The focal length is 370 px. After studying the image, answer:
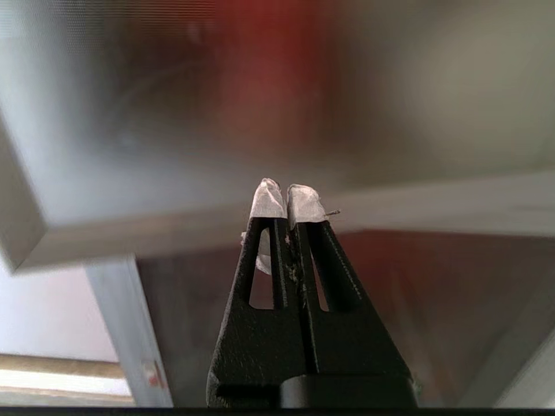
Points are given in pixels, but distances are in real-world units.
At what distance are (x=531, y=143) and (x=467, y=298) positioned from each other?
0.210 metres

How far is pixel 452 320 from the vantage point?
0.505m

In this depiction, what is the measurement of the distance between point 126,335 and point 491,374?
22.00 inches

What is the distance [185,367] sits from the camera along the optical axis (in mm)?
592

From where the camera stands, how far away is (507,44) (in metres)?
0.322

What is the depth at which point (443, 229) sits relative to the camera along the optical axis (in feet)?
1.358

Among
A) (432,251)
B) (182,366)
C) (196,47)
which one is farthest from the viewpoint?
(182,366)

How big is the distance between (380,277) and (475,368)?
26.0cm

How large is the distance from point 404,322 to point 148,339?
36.9cm

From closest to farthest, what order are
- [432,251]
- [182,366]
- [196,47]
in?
[196,47]
[432,251]
[182,366]

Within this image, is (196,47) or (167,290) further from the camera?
(167,290)

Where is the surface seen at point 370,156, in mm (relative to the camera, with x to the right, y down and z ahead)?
(90, -50, 370)

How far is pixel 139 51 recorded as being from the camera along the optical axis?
31.4 centimetres

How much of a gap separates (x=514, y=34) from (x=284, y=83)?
0.196 metres

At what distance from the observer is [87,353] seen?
38.73 inches

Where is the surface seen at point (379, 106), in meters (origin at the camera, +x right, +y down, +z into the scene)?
(0.092, -0.093, 0.346)

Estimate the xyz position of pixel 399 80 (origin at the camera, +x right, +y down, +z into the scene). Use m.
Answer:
(0.107, -0.113, 0.335)

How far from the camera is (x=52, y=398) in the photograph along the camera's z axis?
41.41 inches

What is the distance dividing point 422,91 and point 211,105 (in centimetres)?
19.1

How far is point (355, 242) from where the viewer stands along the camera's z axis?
431 millimetres

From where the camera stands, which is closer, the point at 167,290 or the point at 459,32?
the point at 459,32

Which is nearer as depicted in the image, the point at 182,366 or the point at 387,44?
the point at 387,44

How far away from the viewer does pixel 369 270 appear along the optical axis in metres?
0.453
